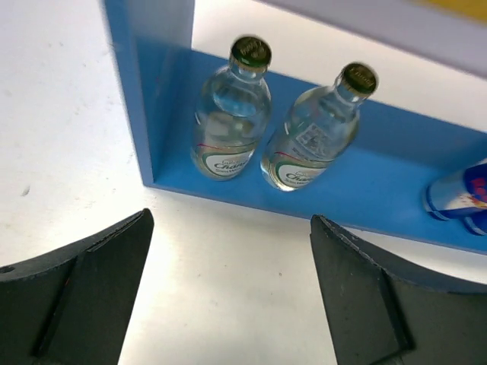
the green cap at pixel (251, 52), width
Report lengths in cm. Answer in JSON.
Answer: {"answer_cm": 2.6}
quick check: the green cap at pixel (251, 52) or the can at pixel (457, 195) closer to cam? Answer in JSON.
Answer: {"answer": "green cap"}
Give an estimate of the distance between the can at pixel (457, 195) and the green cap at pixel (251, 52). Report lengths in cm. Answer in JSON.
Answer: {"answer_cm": 29.8}
